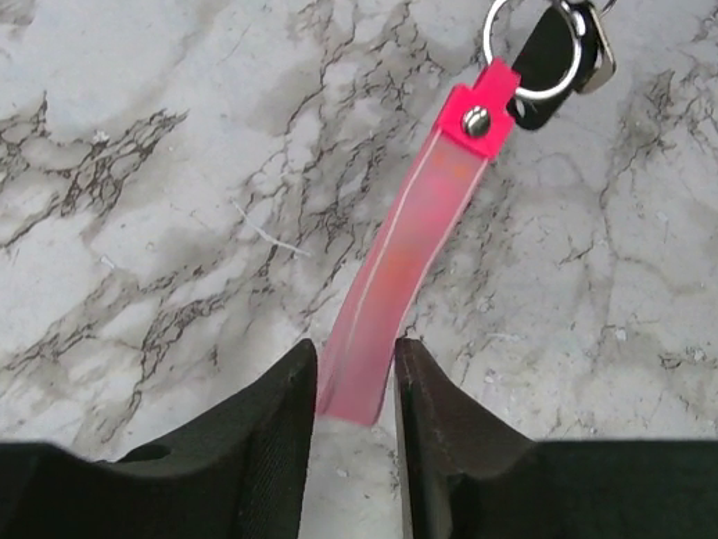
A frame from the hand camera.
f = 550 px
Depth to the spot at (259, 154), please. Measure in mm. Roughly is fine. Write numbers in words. two hundred fifty-four millimetres
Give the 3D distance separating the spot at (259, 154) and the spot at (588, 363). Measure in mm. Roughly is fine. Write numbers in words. one hundred eighty-two millimetres
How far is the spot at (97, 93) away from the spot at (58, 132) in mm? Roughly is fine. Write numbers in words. twenty-six millimetres
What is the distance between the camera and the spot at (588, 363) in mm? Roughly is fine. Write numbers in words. two hundred fifty millimetres
